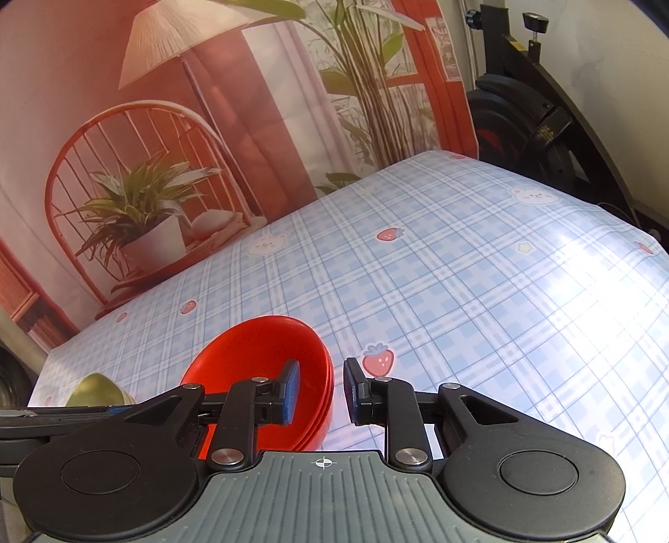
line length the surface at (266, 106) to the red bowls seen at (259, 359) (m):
0.47
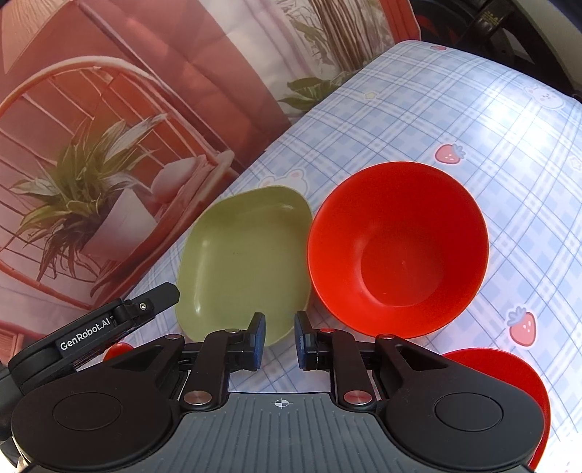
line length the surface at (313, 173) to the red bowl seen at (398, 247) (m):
0.12
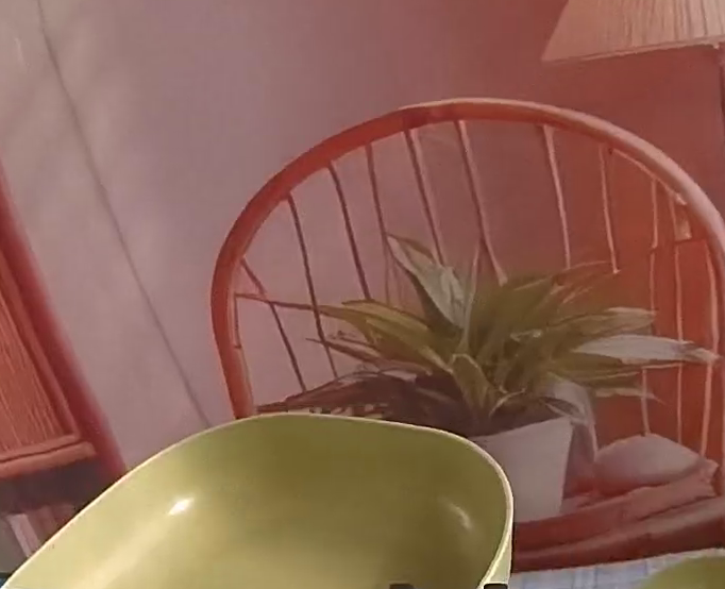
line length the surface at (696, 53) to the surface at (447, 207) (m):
0.21
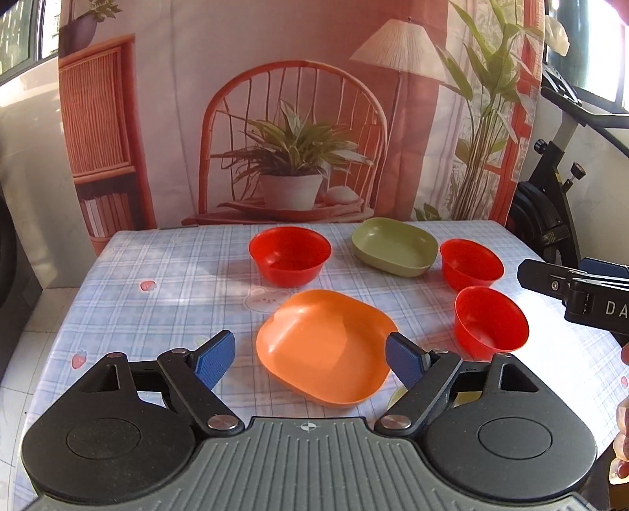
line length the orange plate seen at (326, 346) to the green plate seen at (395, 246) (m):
0.27
